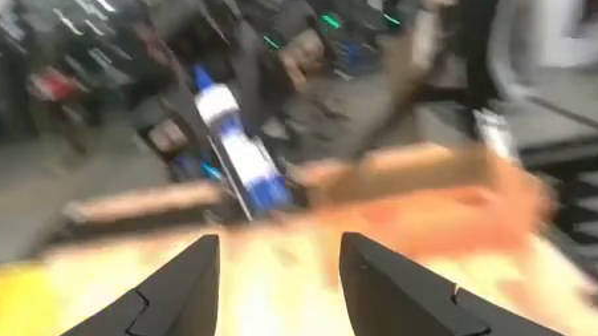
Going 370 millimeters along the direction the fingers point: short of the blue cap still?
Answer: Nope.
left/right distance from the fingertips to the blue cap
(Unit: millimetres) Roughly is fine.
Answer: 46 millimeters to the left.
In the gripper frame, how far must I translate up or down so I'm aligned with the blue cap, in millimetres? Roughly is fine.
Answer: 11 millimeters up.
